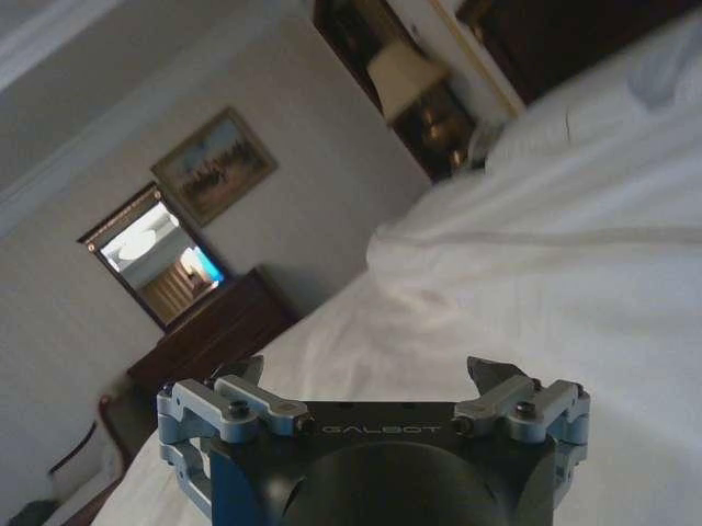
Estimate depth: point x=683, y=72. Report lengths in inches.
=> 35.0
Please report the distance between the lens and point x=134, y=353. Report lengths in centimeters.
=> 335.3
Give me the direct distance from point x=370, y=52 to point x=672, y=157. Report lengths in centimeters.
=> 306.7
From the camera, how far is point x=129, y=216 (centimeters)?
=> 326.2
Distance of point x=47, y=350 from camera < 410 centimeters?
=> yes
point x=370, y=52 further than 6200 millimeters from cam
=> no
